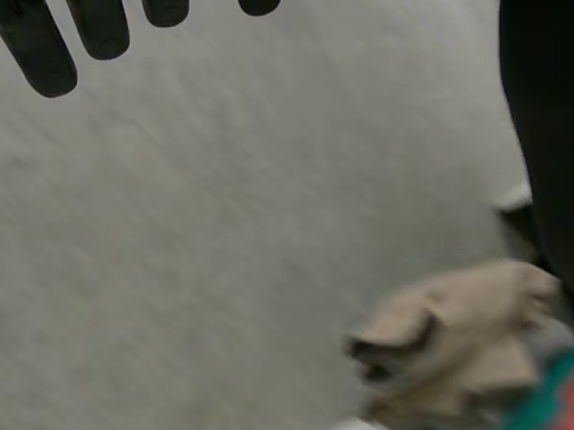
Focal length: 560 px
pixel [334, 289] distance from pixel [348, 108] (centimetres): 46.8
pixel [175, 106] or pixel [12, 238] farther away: pixel [175, 106]
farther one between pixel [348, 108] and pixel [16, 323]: pixel [348, 108]
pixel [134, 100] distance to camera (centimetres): 88.4
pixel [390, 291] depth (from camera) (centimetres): 118.7
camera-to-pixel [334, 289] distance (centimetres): 106.1
